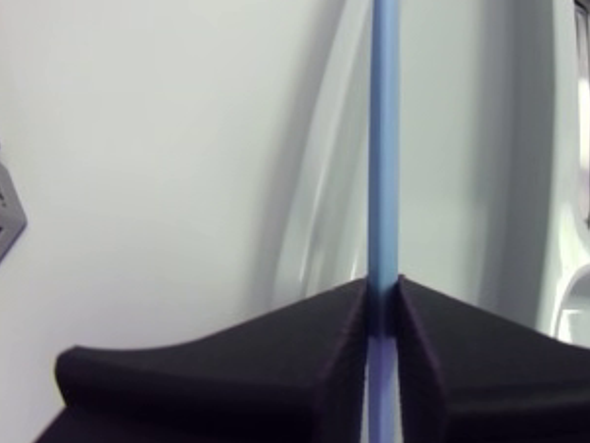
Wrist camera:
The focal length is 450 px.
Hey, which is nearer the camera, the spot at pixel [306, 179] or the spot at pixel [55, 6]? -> spot at pixel [306, 179]
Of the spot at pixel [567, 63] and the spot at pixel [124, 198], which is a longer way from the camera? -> spot at pixel [124, 198]
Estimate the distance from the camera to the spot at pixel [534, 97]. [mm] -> 157
